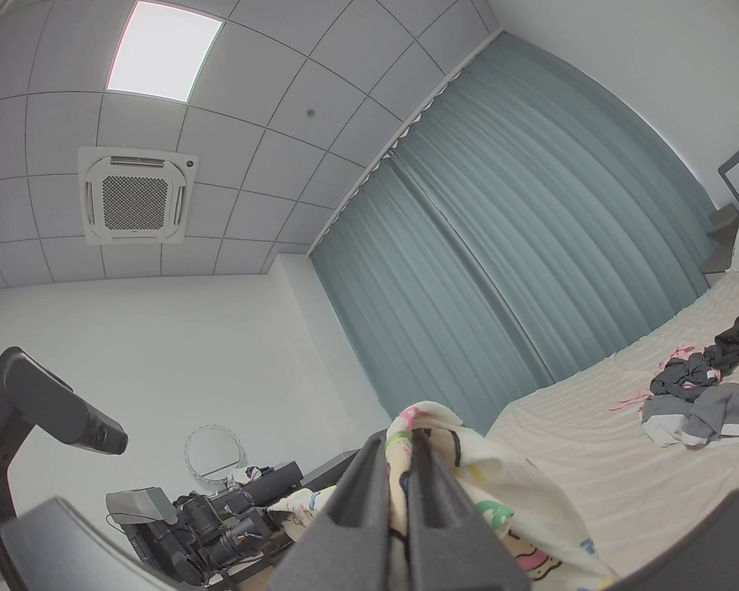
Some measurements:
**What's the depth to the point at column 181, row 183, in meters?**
It's about 1.618 meters away.

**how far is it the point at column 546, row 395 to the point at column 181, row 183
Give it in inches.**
I'd say 118.1 inches.

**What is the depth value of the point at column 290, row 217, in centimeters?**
Estimated at 260.2 centimeters.

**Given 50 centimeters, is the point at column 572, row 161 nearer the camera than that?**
No.

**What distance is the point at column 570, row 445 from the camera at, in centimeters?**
Maybe 60.4 centimeters.

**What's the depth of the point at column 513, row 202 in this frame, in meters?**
Somewhere near 1.557 meters.

